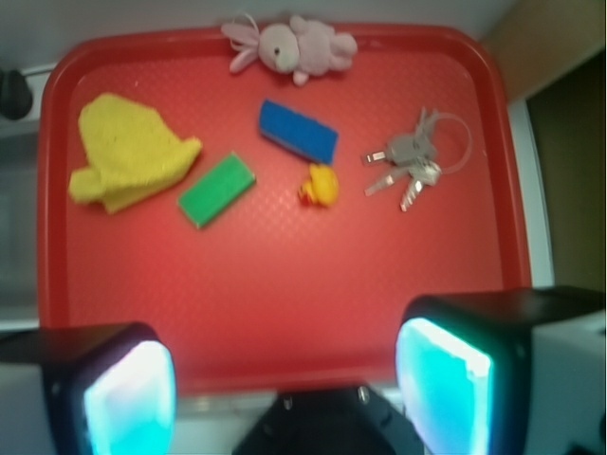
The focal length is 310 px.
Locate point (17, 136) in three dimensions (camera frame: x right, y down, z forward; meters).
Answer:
(-0.242, -0.085, 0.257)

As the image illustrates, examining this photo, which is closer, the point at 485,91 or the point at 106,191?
the point at 106,191

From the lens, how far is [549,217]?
0.884ft

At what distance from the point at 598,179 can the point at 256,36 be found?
0.953 feet

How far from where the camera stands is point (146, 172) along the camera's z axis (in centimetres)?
22.4

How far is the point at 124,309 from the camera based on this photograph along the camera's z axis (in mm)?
241

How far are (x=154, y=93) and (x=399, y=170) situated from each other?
215 millimetres

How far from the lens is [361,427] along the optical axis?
0.223 metres

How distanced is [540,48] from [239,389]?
1.137ft

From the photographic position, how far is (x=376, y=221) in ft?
0.831

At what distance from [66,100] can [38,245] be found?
0.412ft

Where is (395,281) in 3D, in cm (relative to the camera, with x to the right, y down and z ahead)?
(8.6, 3.9, 25.0)

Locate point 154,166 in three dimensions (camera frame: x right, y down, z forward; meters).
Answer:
(-0.099, -0.049, 0.228)

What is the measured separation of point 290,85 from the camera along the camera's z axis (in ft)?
0.855

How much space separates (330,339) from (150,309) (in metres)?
0.143

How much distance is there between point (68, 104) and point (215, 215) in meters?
0.164

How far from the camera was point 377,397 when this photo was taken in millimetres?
231

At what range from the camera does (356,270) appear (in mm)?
249

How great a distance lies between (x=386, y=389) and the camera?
0.240m
